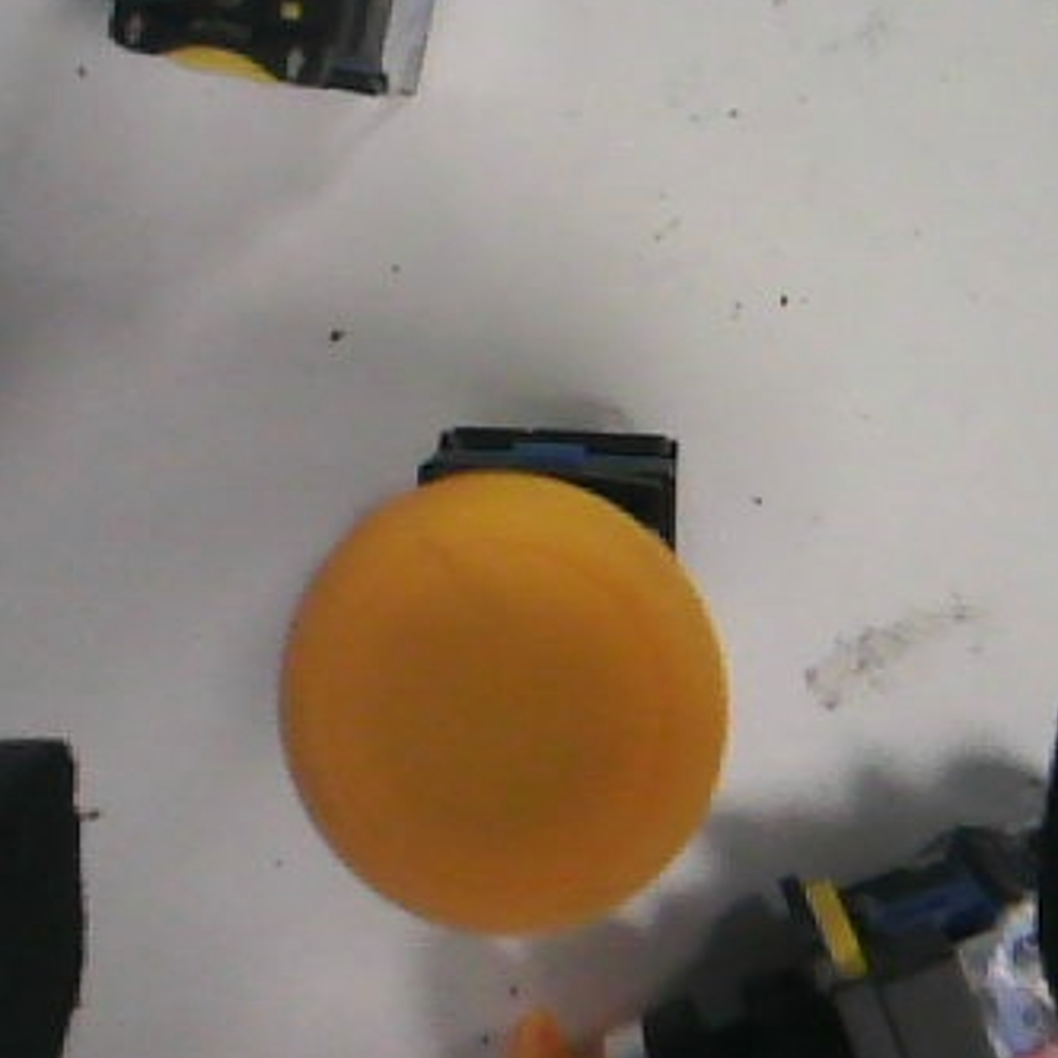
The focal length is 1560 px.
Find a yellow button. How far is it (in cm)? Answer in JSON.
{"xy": [505, 686], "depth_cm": 14.4}
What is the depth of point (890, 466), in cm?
21.7
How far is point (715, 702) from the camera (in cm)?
14.6
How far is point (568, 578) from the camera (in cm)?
14.5
